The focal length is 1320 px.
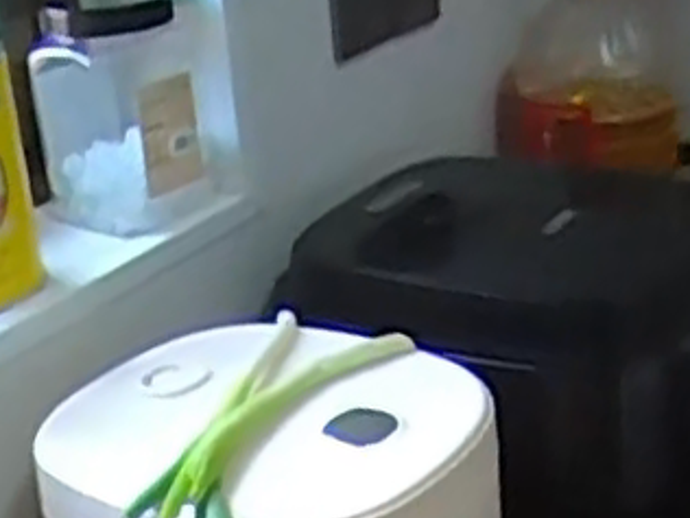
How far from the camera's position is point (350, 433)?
68.9cm

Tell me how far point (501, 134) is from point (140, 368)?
1.703 feet

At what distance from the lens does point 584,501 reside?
879mm

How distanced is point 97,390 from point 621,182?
431 mm

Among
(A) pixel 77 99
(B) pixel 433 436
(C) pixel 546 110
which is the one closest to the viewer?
(B) pixel 433 436

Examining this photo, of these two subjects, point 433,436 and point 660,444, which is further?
point 660,444

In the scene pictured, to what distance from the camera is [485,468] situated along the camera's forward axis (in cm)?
70.5

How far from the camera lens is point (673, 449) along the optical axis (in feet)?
2.856

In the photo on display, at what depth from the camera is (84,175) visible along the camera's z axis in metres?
0.926

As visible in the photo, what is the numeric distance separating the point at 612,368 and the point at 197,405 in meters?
0.269

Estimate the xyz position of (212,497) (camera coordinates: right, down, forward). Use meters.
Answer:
(-0.063, 0.113, 0.628)

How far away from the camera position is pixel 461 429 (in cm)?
68.7

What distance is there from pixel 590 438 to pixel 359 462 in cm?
23.5

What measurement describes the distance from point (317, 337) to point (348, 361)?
81 millimetres

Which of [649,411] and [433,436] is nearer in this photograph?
[433,436]

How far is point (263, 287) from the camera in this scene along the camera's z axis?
39.78 inches

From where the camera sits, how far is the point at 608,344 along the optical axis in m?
0.831

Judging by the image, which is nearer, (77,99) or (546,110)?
(77,99)

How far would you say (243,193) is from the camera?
96.1cm

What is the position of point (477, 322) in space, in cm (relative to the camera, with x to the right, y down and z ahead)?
(8.5, 4.1, 84.8)

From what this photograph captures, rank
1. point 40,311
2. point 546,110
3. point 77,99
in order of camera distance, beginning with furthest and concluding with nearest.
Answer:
point 546,110
point 77,99
point 40,311

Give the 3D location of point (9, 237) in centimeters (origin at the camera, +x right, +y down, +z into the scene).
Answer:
(-20.4, -1.3, 80.4)

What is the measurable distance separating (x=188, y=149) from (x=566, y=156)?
0.442 m
